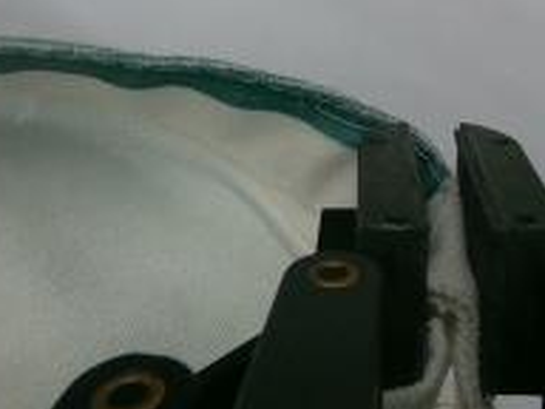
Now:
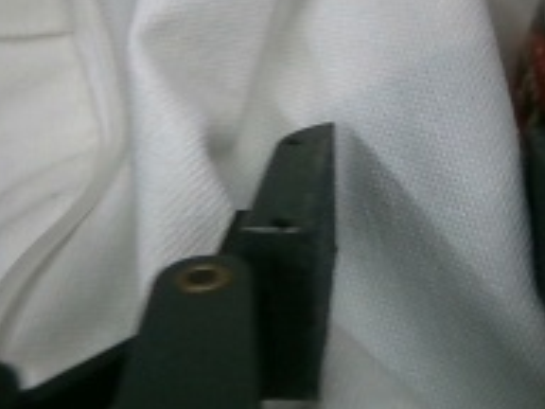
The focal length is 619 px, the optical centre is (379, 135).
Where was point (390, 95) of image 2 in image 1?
out of view
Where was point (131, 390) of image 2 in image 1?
on the gripper
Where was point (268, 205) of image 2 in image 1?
on the gripper
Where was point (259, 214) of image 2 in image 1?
on the gripper
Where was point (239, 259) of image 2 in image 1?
on the gripper
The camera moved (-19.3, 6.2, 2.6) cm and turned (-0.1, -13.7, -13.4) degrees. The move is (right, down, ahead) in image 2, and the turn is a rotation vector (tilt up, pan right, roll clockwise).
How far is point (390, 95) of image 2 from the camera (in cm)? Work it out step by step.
Match in image 1: out of view, so can't triangulate
Depth by eye ≈ 10.5 cm
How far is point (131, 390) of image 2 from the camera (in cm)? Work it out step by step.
Match in image 1: it moves with the camera, so can't triangulate
Depth by eye ≈ 5.4 cm
